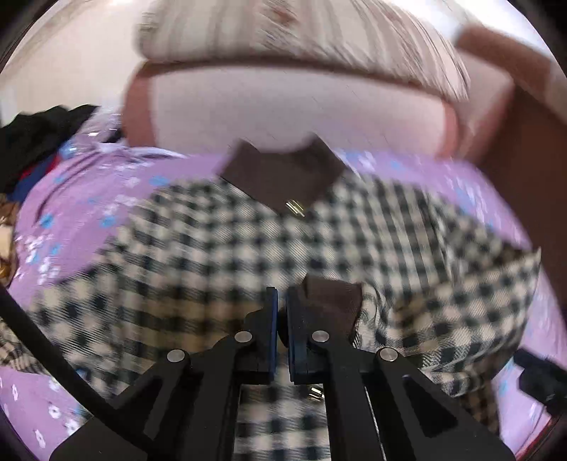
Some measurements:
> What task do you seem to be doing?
Folding or arranging a garment
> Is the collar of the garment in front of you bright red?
No, the collar is dark brown.
> I'd like the distance from the camera to the checked coat at (x=198, y=255).
20 cm
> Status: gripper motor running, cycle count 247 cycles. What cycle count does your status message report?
247 cycles
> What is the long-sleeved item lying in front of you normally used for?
Wearing over the upper body
